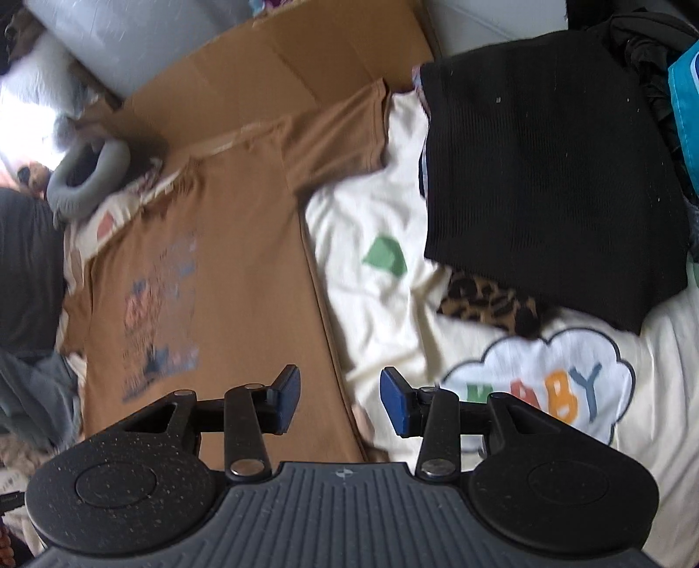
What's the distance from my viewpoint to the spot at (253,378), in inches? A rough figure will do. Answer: 13 inches
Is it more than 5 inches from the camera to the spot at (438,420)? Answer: nope
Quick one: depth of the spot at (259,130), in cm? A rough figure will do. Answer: 53 centimetres
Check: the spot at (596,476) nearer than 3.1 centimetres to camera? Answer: nope
